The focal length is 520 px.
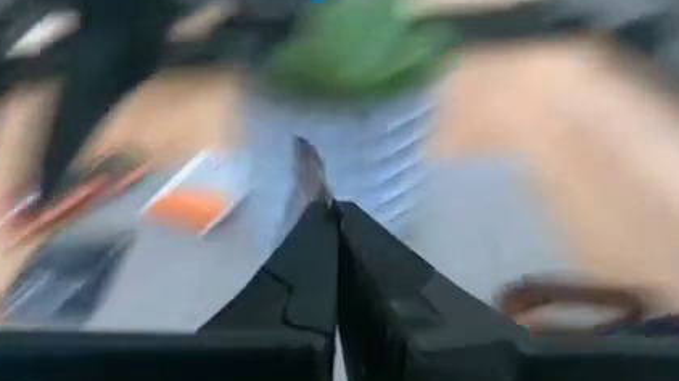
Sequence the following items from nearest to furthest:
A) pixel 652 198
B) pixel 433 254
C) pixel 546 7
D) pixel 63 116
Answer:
pixel 63 116 → pixel 433 254 → pixel 652 198 → pixel 546 7

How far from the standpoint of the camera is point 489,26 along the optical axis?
0.622 metres

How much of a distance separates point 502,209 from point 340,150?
16.8 cm

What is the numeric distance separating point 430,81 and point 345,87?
0.054m

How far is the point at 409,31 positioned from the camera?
290mm

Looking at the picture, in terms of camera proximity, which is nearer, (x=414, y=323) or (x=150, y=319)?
(x=414, y=323)

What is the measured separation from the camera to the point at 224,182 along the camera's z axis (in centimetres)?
41.9

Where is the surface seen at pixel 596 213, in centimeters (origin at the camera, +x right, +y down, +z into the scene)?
(18.5, 1.5, 40.3)

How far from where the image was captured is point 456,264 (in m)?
0.362

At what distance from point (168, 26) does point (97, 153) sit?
324 mm

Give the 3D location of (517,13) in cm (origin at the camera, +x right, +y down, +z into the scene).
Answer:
(21.5, -21.6, 64.4)

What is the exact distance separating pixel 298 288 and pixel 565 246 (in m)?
0.346

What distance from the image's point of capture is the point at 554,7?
654 mm

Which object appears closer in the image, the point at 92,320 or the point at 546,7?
the point at 92,320

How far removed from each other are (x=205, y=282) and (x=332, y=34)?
0.595 feet

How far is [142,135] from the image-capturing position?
476 millimetres

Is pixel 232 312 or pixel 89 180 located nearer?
pixel 232 312

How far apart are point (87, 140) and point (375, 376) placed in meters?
0.122

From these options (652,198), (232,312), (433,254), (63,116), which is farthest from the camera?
(652,198)

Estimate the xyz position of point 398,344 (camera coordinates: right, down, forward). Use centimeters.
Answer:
(0.7, 1.9, 6.9)

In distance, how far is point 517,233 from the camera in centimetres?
38.6

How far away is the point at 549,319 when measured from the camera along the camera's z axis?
27.8cm

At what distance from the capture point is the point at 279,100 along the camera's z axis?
0.281 metres
